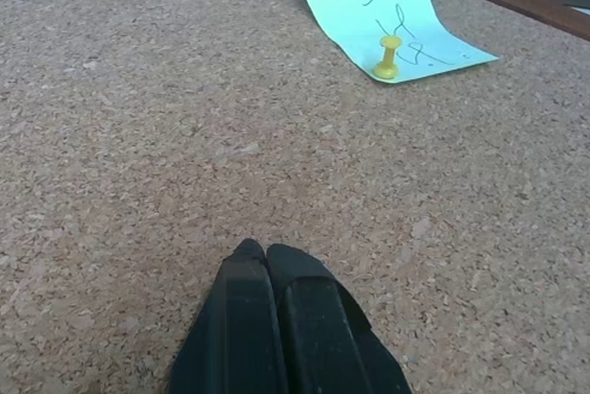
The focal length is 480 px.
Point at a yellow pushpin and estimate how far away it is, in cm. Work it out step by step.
Position in the image: (385, 70)
Edge pixels: (385, 78), (390, 37)
Apparent size = sqrt((390 - 385)^2 + (78 - 37)^2) = 41 px
Real size: about 1.3 cm
Depth = focal length * real size / apparent size = 480 * 1.3 / 41 = 15.2 cm
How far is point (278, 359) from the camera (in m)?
0.063
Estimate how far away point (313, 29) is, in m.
0.177
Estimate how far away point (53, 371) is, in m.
0.089
